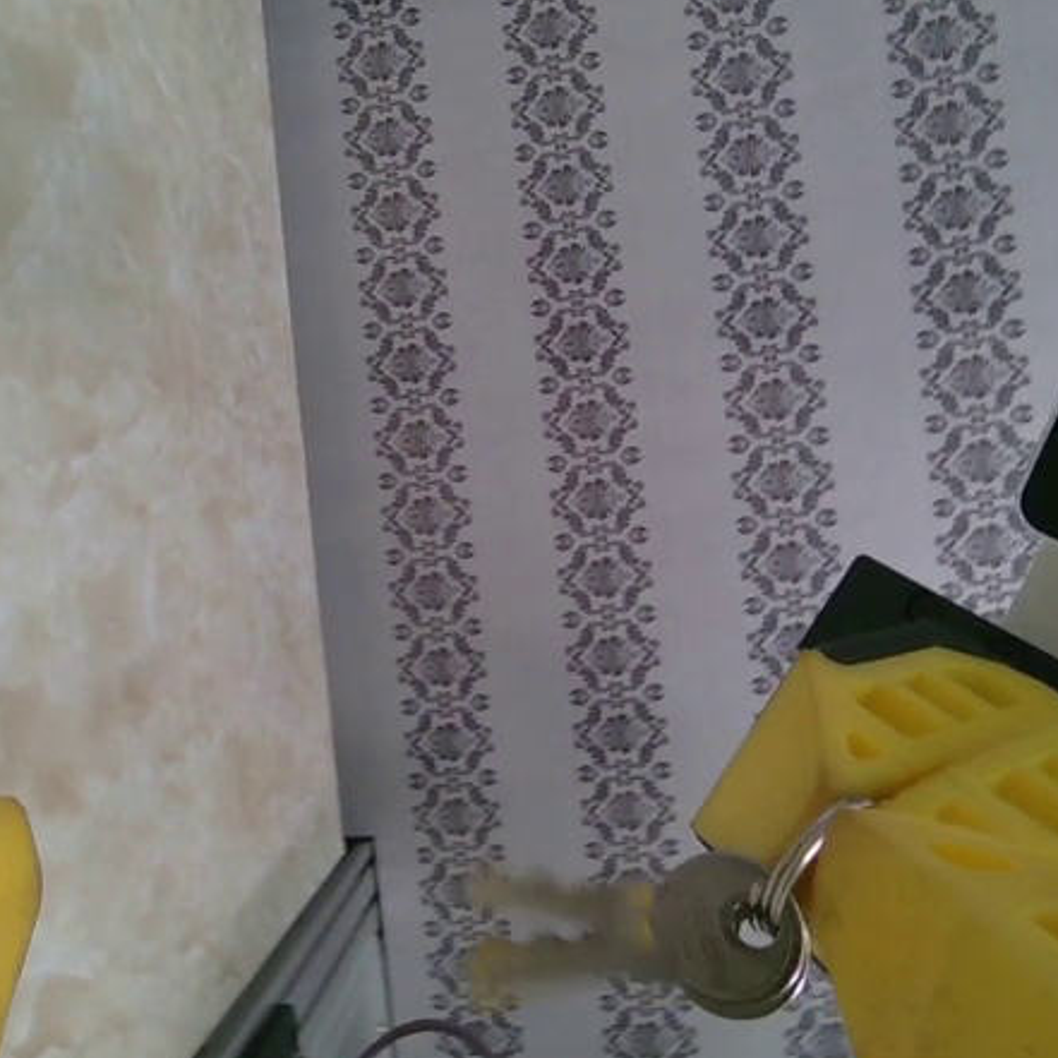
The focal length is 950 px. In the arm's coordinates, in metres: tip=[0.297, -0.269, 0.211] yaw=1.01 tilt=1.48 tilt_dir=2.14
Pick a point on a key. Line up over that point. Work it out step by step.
Key: at (735, 944)
Where the gripper would land: left of the image
Offset right in the image: about 0.025 m
Offset up in the image: about -0.004 m
Image right, in the arm's axes = (cos(yaw), sin(yaw)) = (cos(1.01), sin(1.01)) = (0.532, 0.847)
Image up, in the arm's axes = (-sin(yaw), cos(yaw)) = (-0.847, 0.532)
Move = offset right * image right + offset up * image up = 0.025 * (0.532, 0.847) + (-0.004) * (-0.847, 0.532) = (0.017, 0.019) m
Target = tip + move = (0.297, -0.269) + (0.017, 0.019) = (0.314, -0.250) m
Distance to move = sqrt(0.017^2 + 0.019^2) = 0.025 m
Lined up before moving (within 0.02 m)? 0.025 >= 0.02, so no
